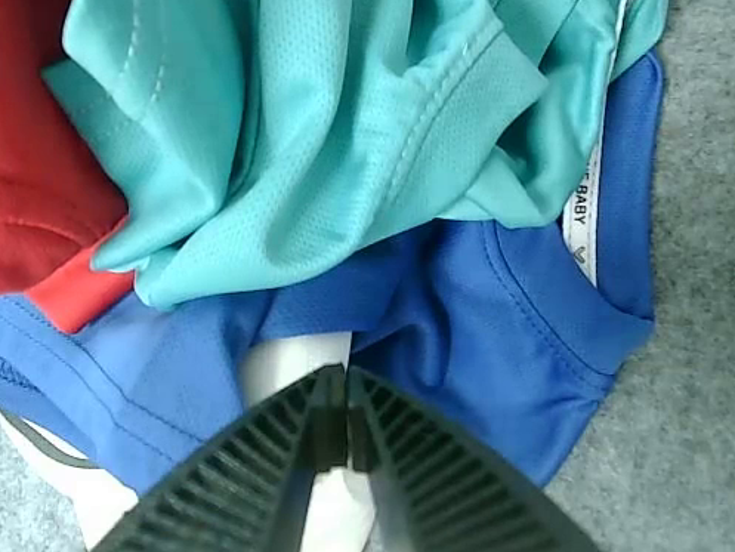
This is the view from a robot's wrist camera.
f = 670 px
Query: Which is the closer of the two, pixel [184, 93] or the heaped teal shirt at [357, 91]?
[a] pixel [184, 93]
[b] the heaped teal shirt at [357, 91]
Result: [a] pixel [184, 93]
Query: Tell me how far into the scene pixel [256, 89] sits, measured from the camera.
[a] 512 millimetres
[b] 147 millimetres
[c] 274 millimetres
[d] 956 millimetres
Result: [b] 147 millimetres
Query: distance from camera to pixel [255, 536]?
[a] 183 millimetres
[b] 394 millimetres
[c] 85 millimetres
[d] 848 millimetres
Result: [c] 85 millimetres
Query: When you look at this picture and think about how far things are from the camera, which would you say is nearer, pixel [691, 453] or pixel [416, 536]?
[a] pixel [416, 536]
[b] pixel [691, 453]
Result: [a] pixel [416, 536]
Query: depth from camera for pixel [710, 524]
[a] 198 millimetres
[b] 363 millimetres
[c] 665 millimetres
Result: [a] 198 millimetres
